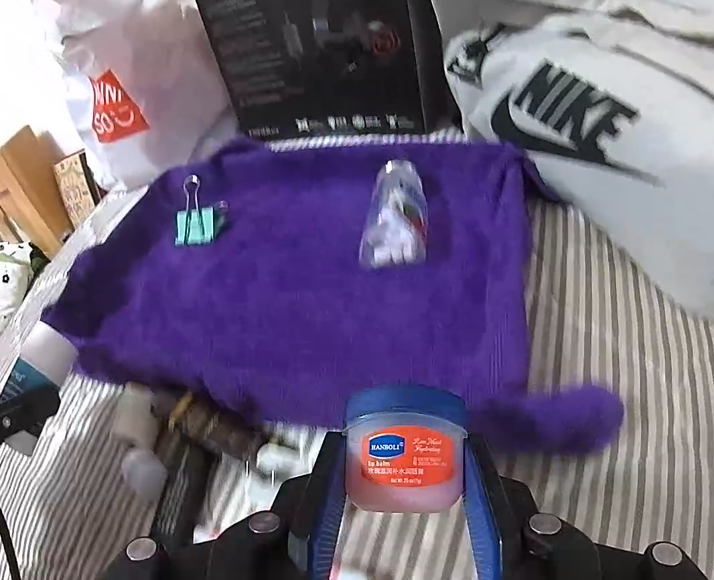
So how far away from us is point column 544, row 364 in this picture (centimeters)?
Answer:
19.0
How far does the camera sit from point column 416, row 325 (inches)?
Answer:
8.6
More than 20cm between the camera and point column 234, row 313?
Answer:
yes
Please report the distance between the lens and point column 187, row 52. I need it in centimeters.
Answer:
35.8
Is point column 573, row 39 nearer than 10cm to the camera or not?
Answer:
no
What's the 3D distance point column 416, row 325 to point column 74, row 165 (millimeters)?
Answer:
841
